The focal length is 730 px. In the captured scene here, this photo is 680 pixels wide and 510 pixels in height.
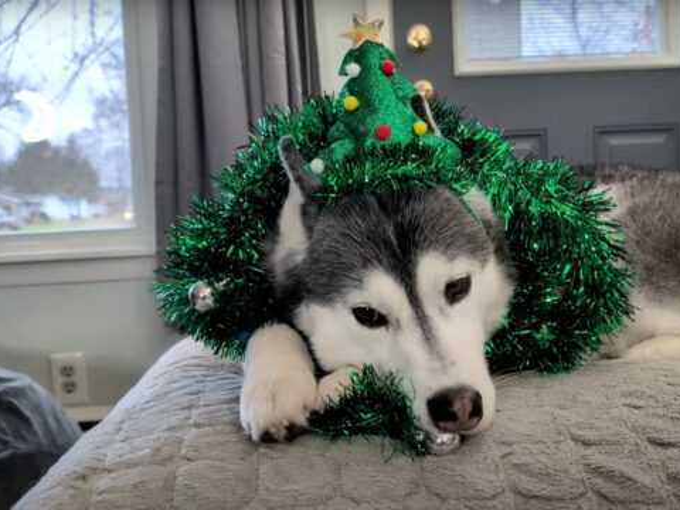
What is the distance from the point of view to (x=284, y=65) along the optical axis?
237 centimetres

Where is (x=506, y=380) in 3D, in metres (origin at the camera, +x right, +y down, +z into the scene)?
(0.23, 0.17, 0.99)

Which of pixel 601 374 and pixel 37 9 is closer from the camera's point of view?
pixel 601 374

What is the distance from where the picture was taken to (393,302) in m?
0.90

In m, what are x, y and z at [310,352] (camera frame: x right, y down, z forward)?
(-0.04, 0.14, 1.03)

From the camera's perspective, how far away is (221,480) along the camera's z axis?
2.26 ft

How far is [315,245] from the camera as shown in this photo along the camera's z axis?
985mm

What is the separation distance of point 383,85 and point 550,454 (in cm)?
52

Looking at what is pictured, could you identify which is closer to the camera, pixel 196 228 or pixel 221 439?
pixel 221 439

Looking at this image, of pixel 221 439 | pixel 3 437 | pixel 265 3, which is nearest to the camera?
pixel 221 439

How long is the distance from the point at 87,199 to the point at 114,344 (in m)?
0.56

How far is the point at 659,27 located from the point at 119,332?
7.13ft

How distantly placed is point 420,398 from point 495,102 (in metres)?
1.88

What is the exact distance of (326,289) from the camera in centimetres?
98

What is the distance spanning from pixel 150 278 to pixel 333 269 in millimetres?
1820

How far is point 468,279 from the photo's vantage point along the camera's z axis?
0.96 metres

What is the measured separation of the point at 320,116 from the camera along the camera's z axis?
1.06 m

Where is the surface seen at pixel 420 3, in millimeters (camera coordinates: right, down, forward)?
(270, -848, 2466)

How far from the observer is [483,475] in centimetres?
69

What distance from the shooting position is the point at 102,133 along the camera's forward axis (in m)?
2.76

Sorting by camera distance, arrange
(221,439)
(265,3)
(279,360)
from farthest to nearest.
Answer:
(265,3) > (279,360) > (221,439)

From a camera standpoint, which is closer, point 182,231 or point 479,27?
point 182,231

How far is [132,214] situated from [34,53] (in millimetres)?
672
